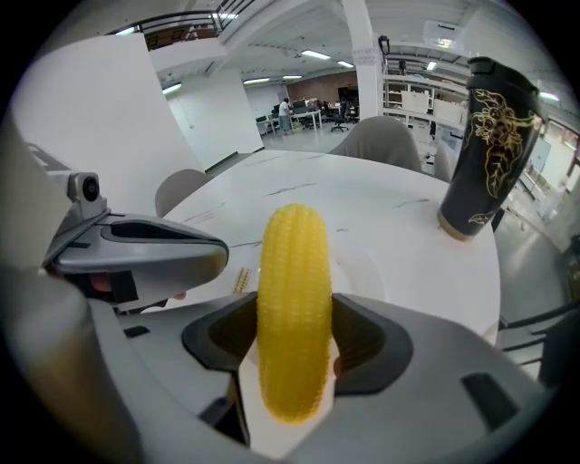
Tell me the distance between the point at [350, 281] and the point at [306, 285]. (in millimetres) 72 millimetres
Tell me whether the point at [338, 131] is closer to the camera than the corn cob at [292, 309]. no
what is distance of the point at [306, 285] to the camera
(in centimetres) 7.7 centimetres
